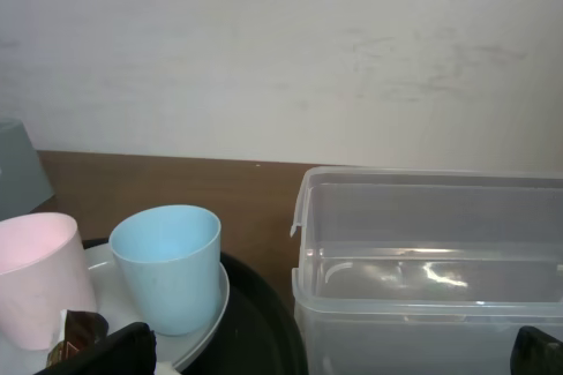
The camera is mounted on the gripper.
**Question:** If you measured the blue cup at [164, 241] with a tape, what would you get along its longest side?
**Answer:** I'd put the blue cup at [164, 241] at 0.098 m.

